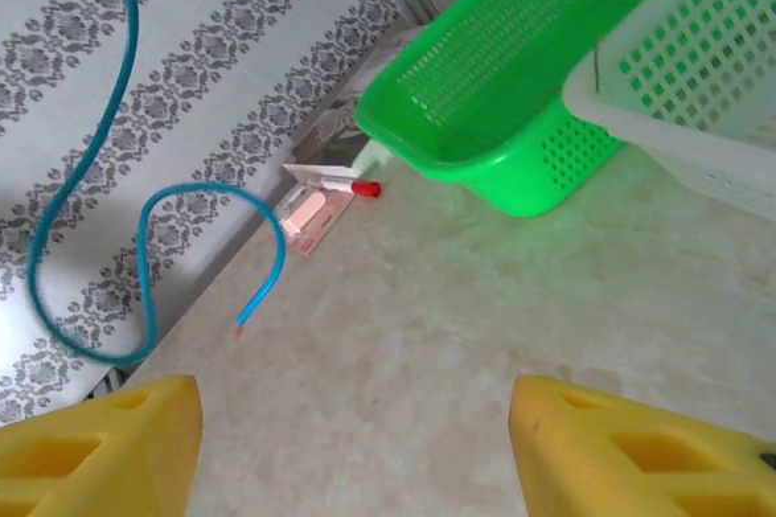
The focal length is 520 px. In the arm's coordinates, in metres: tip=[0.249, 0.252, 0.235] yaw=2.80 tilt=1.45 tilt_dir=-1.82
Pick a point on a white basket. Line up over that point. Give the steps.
White basket: at (680, 81)
Where the gripper would land: below the image
Offset right in the image ≈ 0.145 m
Offset up in the image ≈ 0.262 m
Image right, in the arm's axes = (cos(yaw), sin(yaw)) = (cos(2.80), sin(2.80)) = (-0.942, 0.335)
Image up, in the arm's axes = (-sin(yaw), cos(yaw)) = (-0.335, -0.942)
Move = offset right * image right + offset up * image up = 0.145 * (-0.942, 0.335) + 0.262 * (-0.335, -0.942) = (-0.224, -0.198) m
New position = tip + move = (0.249, 0.252) + (-0.224, -0.198) = (0.025, 0.054) m
Length of the move = sqrt((-0.224)^2 + (-0.198)^2) = 0.299 m
Lined up before moving (within 0.02 m)? 0.299 >= 0.02, so no
